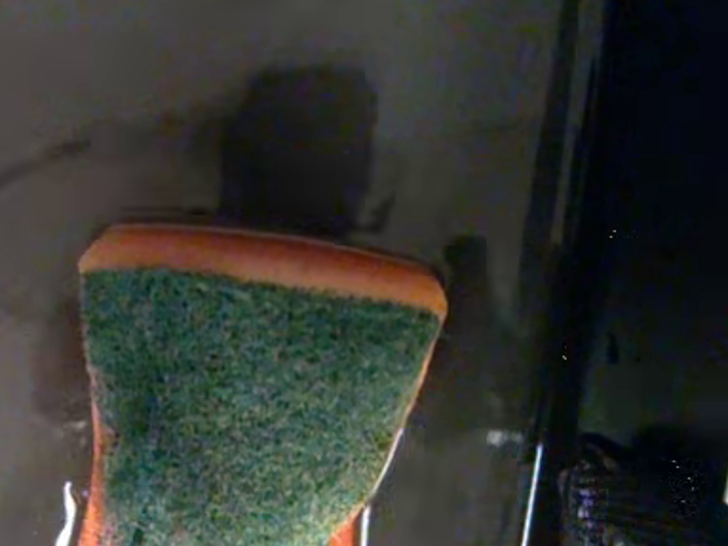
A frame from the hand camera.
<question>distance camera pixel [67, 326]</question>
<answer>10.9 centimetres.</answer>
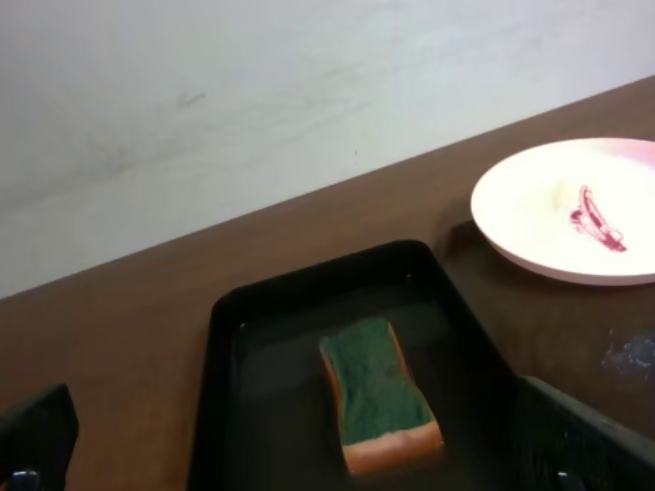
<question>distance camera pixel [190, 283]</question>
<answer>50.5 centimetres.</answer>
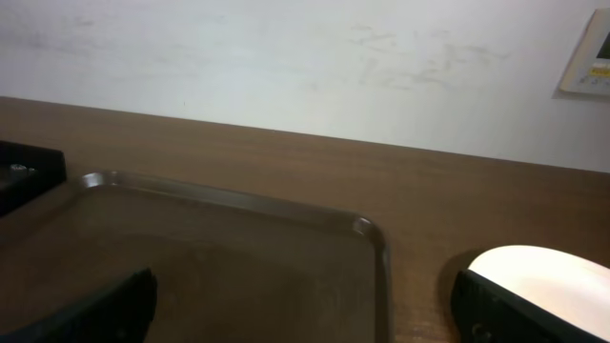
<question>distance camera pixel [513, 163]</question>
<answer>59.5 centimetres.</answer>
